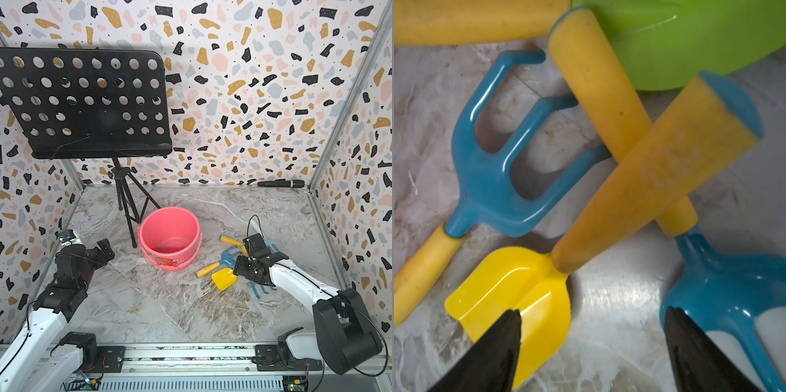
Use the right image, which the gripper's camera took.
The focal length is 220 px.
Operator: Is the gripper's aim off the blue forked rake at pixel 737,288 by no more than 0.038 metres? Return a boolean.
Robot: False
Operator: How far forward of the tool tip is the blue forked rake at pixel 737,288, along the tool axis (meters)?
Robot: 0.014
